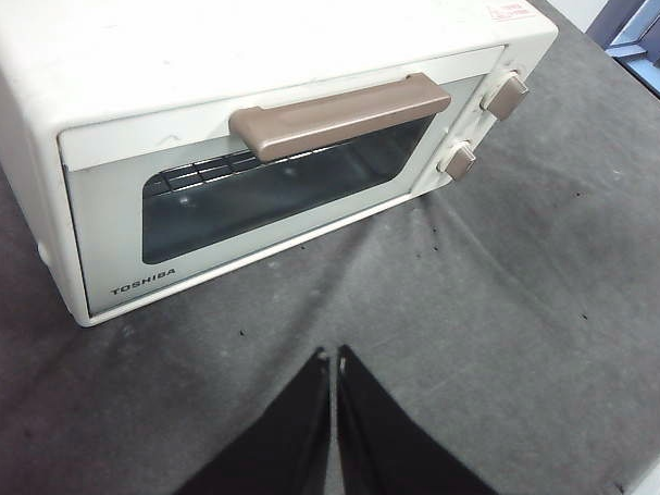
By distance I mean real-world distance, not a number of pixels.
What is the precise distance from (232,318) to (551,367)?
289 mm

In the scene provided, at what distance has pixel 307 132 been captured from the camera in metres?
0.241

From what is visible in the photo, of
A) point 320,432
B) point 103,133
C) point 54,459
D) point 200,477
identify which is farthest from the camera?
point 54,459

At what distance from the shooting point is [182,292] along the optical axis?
1.268 ft

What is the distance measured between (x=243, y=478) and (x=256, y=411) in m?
0.296

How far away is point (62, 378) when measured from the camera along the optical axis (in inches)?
12.89

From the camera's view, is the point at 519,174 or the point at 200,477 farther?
the point at 519,174

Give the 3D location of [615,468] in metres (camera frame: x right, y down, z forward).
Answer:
(0.236, 0.183, 0.408)

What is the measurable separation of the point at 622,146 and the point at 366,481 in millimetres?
787

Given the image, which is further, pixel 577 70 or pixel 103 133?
pixel 577 70

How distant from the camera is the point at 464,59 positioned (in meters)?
0.322

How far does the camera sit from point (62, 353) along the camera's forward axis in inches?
13.24

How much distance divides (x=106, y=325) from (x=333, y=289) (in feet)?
0.586

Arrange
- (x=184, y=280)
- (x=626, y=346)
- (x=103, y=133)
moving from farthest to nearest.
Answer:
(x=626, y=346) > (x=184, y=280) > (x=103, y=133)

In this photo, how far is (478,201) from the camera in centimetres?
55.2

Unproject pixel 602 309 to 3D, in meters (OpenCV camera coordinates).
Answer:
(0.282, 0.064, 0.511)

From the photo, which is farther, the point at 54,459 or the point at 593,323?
the point at 593,323

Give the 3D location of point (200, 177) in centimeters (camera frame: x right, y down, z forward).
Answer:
(-10.4, -5.6, 39.9)

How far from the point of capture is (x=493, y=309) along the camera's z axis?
468mm

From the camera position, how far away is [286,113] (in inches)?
9.60

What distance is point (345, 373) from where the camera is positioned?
105mm

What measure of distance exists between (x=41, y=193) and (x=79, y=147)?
0.041m

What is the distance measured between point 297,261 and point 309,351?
0.278 feet
